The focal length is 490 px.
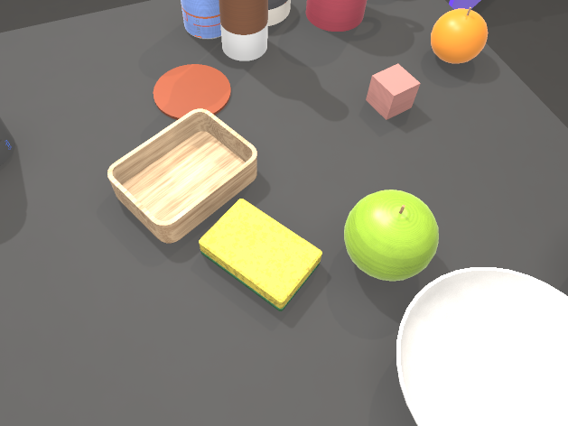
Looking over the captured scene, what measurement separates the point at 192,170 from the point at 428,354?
0.296 metres

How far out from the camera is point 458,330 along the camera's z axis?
0.440 m

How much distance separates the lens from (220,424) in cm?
39.3

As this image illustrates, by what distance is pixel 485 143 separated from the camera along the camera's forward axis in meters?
0.568

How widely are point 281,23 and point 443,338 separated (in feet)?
1.517

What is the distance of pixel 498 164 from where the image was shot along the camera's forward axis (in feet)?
1.811

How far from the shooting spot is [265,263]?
445mm

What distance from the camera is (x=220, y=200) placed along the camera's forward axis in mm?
496

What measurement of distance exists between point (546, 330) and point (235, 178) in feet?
1.017

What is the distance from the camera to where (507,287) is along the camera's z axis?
1.413 ft

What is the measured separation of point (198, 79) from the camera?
0.600 meters

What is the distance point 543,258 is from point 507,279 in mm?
90

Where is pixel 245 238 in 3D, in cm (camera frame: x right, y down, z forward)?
(-3.7, 2.4, 45.8)

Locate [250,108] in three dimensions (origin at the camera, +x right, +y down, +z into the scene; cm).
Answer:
(-4.0, -12.5, 58.2)

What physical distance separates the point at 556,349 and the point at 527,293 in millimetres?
50

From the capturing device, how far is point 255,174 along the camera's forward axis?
1.705 feet

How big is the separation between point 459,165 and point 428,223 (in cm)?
15.7

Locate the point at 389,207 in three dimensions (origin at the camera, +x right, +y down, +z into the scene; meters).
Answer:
(0.090, -0.005, 0.423)
